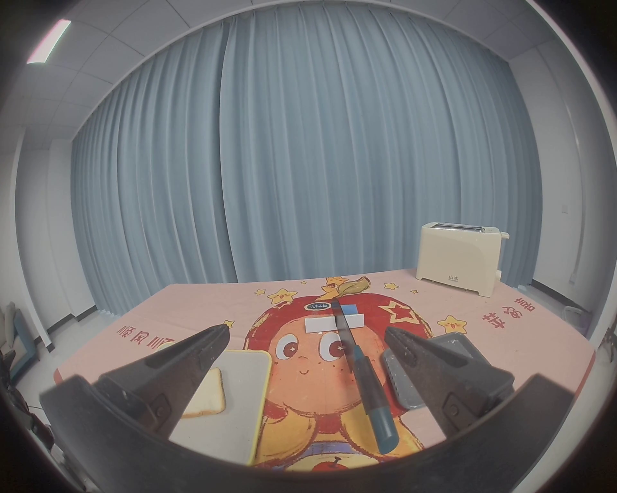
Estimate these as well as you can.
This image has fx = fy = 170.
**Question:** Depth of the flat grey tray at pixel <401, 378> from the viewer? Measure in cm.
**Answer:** 17.1 cm

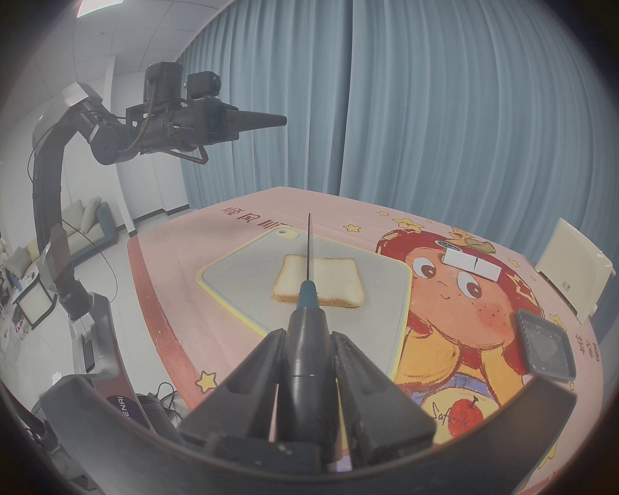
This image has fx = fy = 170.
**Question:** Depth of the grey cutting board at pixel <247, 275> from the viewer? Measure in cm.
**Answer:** 21.1 cm

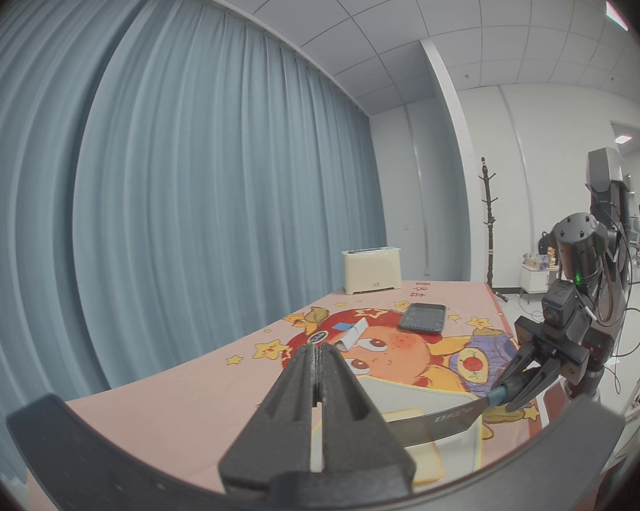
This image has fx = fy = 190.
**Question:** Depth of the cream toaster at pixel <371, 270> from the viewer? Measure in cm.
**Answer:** 72.5 cm

